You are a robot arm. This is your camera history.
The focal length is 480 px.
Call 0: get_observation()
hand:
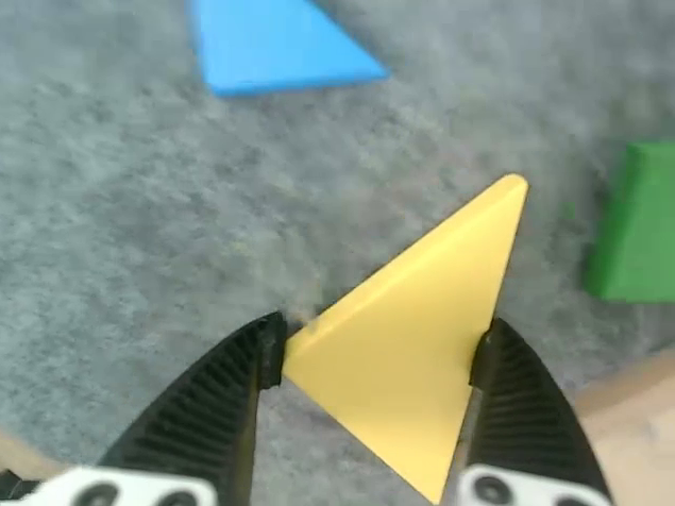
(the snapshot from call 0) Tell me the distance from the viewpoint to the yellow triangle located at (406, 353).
12.4 centimetres
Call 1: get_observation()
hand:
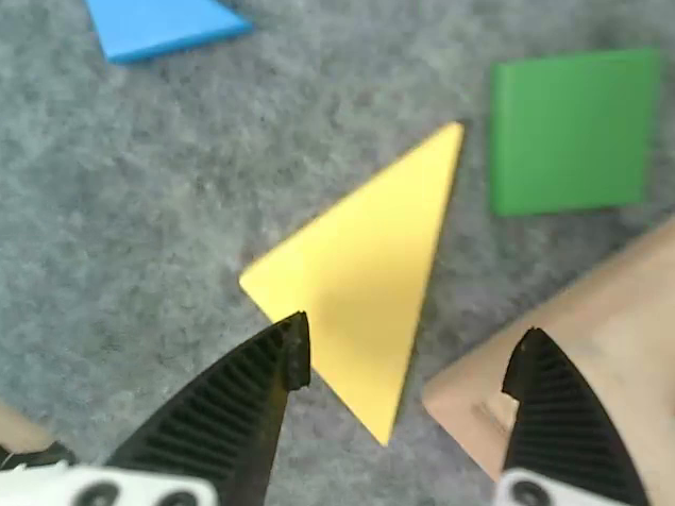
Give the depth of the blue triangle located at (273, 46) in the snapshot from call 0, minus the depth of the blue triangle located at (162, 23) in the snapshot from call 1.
-2.1 centimetres
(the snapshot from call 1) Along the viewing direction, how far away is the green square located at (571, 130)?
12.5 centimetres
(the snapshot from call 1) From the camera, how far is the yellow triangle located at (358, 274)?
14.7 centimetres
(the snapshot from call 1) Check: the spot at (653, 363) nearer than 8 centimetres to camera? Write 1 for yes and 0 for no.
0
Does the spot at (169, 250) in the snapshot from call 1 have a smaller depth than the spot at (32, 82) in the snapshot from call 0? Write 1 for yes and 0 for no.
0
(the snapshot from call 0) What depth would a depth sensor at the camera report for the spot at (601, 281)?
12.2 centimetres
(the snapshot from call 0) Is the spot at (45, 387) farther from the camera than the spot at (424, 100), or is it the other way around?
The spot at (45, 387)
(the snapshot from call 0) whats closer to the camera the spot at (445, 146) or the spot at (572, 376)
The spot at (445, 146)
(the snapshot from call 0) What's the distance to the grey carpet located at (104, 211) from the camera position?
11.8 centimetres
